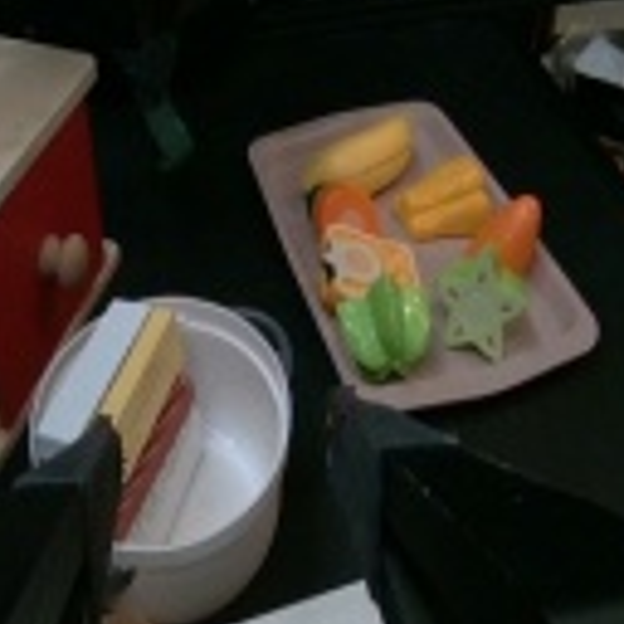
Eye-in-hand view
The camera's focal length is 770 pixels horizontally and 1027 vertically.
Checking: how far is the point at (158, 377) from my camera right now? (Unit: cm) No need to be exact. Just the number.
36

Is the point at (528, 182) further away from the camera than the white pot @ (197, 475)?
yes

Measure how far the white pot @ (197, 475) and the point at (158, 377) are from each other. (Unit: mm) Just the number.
51

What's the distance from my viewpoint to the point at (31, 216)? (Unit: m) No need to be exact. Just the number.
0.38

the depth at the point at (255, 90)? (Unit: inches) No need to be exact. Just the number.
25

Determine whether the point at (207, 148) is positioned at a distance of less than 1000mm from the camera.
yes

